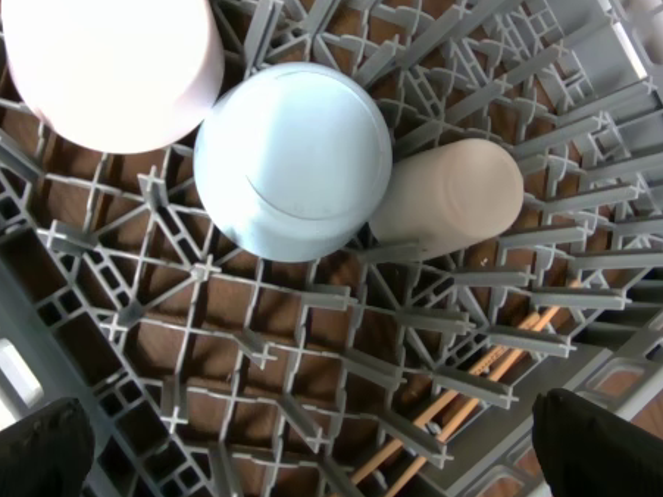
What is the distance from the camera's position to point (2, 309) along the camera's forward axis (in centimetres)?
24.5

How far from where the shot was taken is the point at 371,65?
29.9cm

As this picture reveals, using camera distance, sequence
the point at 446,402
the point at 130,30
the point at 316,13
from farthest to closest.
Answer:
the point at 446,402 → the point at 316,13 → the point at 130,30

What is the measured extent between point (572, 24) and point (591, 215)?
159mm

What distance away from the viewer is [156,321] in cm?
30.1

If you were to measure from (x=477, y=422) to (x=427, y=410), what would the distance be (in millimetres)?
47

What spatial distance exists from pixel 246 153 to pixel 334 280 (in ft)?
0.447

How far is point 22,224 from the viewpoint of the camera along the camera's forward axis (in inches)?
11.23

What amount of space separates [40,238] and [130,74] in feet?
0.397

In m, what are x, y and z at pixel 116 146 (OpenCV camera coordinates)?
(-0.121, -0.057, 0.261)

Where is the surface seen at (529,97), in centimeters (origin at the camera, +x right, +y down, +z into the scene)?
(16.2, -12.4, 40.1)

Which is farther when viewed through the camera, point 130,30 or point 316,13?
point 316,13

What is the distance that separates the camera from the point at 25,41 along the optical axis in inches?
8.64

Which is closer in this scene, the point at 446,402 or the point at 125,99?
the point at 125,99

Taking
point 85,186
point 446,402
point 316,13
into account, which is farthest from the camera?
point 446,402

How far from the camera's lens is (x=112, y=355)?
0.973ft

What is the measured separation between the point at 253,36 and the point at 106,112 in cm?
10.4

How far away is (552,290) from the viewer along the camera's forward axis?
0.385 meters

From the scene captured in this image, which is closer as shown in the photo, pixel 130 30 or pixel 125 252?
pixel 130 30

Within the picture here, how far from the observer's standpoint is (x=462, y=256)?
372 millimetres

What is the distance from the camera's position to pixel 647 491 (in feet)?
0.211

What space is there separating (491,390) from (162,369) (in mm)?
209

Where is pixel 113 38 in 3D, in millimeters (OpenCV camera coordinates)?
(-109, -105, 232)
